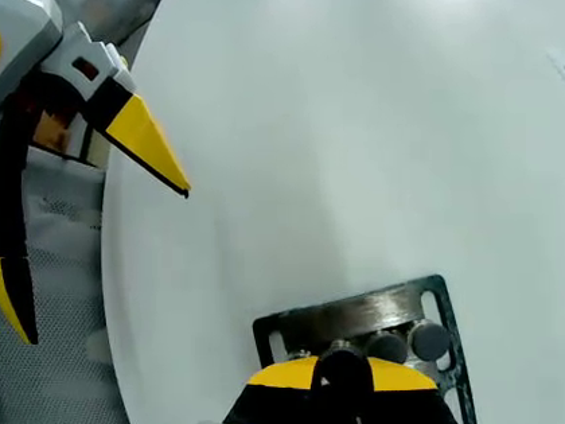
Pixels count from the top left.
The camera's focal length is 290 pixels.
d(the spot at (471, 365), the dark stopper near (342, 369)) ... 5 in.
viewer distance to the spot at (530, 92) ... 8 in.
nearer of the spot at (147, 179) and the dark stopper near (342, 369) ... The dark stopper near (342, 369).
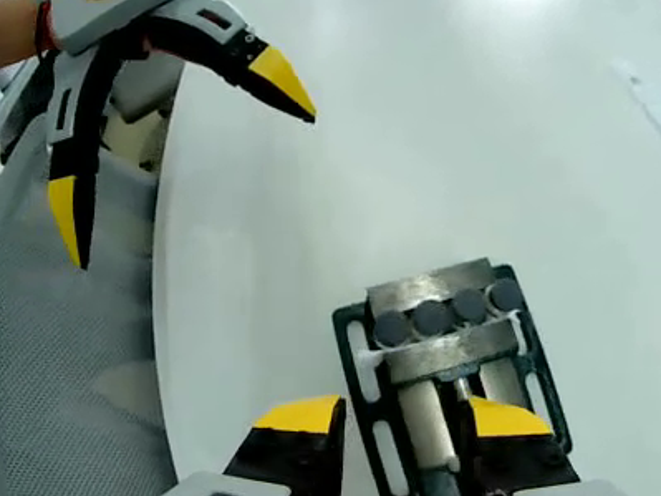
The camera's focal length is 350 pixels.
d(the spot at (454, 88), the grey rubber stopper near (431, 317)) ... 10 in.
viewer distance to the grey rubber stopper near (431, 317) ... 7 in.
nearer of the spot at (340, 345) and the spot at (454, 88) ... The spot at (340, 345).
